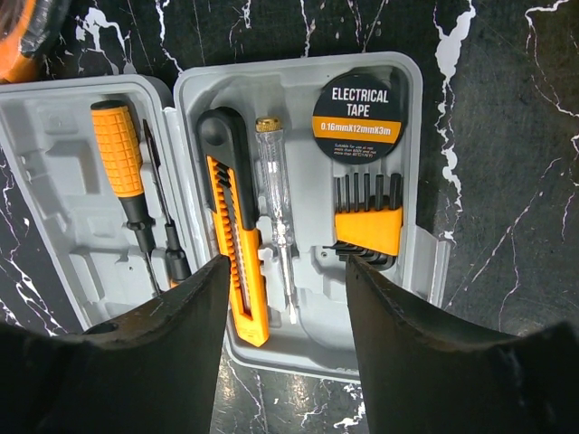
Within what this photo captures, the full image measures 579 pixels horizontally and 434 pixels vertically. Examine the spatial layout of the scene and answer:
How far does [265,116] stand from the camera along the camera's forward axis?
0.18 m

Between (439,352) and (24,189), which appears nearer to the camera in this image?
(439,352)

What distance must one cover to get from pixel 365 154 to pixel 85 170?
0.580 ft

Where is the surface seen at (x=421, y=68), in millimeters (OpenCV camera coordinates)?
(62, -74, 169)

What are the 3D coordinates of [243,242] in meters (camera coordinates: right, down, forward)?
(-0.029, 0.013, 0.210)

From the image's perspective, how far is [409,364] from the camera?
7.1cm

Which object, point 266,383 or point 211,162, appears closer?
point 211,162

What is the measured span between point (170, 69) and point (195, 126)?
4.0 cm

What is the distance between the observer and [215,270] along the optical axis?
123 mm

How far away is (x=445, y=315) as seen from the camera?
8.6 centimetres

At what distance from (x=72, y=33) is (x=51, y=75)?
0.109 feet

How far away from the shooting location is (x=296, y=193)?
0.19 m

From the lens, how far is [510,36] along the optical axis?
15.6 cm

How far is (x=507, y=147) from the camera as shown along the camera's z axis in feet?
0.58

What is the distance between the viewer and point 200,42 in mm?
189

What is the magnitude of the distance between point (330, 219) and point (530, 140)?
10.6 centimetres

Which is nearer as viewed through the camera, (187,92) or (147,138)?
(187,92)

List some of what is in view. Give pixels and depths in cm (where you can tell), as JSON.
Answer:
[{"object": "clear tester pen", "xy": [276, 227]}, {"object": "utility knife", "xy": [232, 245], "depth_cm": 22.0}, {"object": "orange-handled screwdriver", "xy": [118, 154], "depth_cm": 20.4}]
